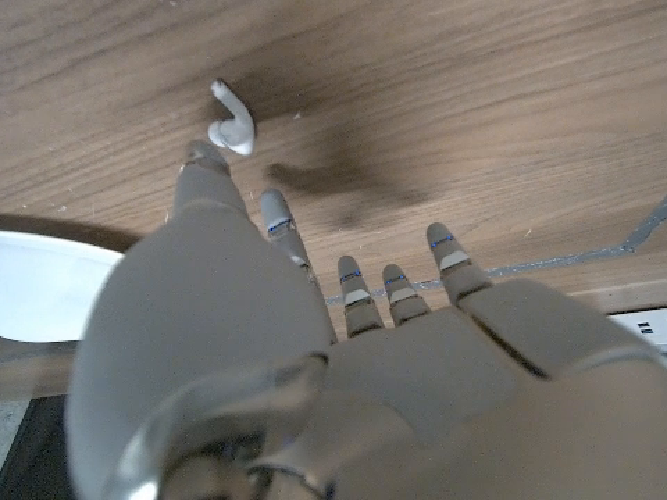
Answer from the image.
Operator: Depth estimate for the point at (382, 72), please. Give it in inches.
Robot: ~6 inches
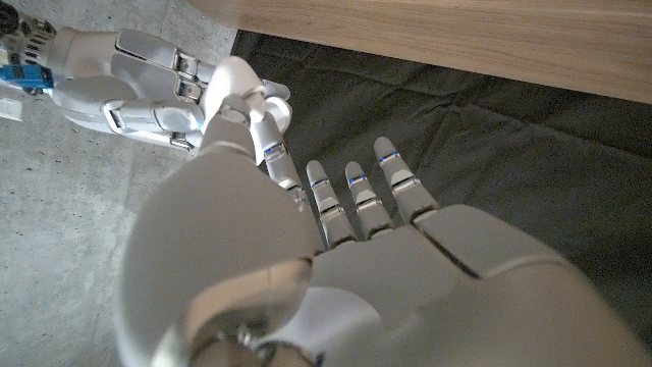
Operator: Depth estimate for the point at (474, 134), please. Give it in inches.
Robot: ~17 inches
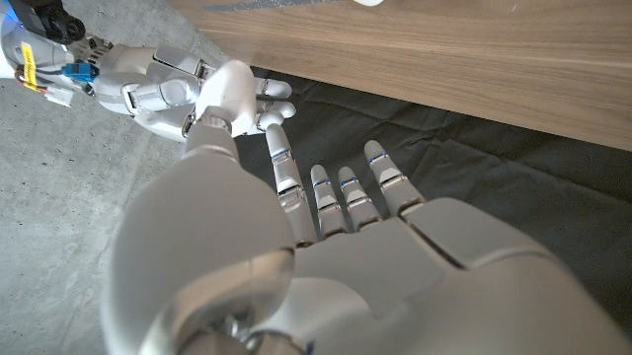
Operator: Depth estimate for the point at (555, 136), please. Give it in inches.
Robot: ~15 inches
